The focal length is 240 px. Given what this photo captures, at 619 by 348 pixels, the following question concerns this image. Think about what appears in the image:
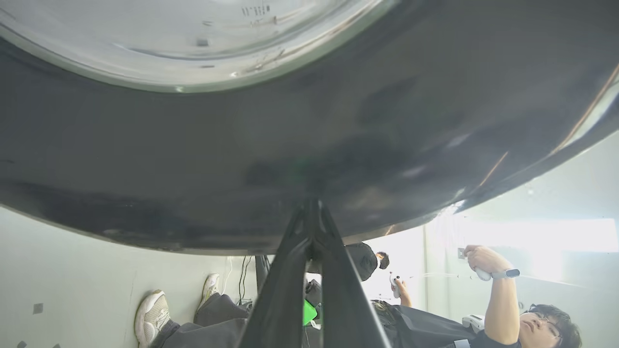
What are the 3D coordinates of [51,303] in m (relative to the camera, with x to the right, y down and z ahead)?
(-0.523, 0.274, 0.449)

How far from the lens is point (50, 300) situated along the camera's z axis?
448 mm

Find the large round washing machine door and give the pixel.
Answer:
(309,126)

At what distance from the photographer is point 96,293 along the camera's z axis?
54.9cm

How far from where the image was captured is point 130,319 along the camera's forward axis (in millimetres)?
627

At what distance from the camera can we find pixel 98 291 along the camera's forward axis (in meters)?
0.55

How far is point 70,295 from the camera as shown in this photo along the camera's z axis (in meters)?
0.49

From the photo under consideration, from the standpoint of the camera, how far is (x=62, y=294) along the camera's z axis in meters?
0.47

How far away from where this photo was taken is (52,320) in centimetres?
44.6

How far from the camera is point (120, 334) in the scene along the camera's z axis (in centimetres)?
58.7
